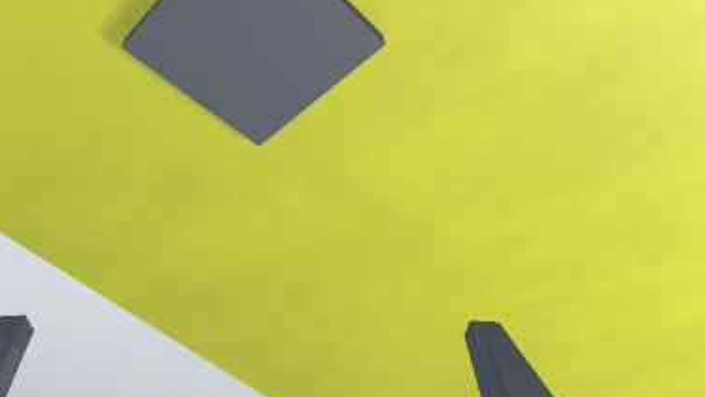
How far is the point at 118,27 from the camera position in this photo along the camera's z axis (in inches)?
8.00

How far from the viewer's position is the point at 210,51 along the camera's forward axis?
0.680ft

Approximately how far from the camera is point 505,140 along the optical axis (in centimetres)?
27.1

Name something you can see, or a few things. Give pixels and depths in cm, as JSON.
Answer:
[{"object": "tile", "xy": [252, 29], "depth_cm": 20.2}]

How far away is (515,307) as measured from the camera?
1.260 feet

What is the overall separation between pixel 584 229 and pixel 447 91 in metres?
0.14

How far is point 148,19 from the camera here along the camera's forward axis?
0.19 metres

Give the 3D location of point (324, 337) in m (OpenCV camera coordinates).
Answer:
(-0.023, 0.101, 0.397)

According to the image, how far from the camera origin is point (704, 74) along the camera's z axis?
0.25m

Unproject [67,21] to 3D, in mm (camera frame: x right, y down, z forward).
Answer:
(-119, -74, 199)

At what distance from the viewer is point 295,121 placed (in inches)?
9.81

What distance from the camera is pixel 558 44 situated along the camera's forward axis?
23.3 cm
